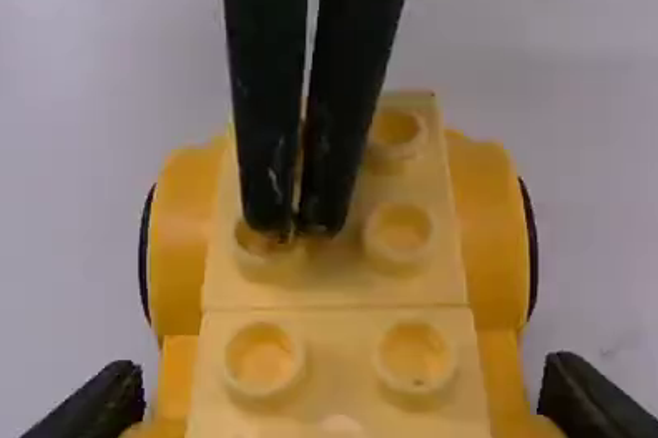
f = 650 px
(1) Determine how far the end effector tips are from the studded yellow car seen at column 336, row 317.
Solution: About 0.029 metres
